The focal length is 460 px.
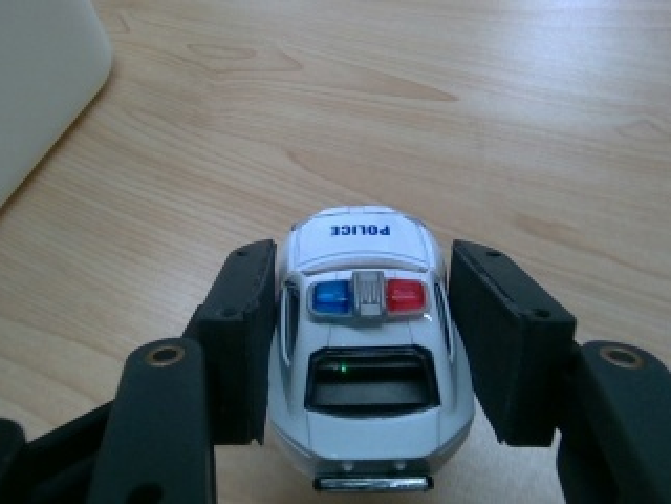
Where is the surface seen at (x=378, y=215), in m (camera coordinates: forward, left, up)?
(0.093, -0.009, 0.007)

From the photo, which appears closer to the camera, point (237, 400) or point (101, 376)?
point (237, 400)

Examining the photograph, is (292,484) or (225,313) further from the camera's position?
(292,484)

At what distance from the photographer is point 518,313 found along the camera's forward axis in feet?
0.23

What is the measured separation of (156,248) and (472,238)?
0.11 metres

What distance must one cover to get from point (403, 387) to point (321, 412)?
0.01 metres

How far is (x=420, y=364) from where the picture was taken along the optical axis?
0.07 meters

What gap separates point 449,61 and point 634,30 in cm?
8.5

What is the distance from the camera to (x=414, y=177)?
0.575 ft

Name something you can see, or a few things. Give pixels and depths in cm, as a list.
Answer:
- white toy police car [363, 339]: 7.5 cm

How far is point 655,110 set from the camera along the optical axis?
0.605 feet

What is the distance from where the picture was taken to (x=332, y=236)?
0.09 meters

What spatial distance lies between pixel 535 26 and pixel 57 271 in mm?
231

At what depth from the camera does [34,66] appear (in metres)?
0.17

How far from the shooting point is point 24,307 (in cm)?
15.7

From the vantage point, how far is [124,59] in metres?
0.22

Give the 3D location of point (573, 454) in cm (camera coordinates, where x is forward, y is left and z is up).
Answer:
(6.8, -3.5, -3.0)

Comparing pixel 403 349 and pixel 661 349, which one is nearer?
pixel 403 349
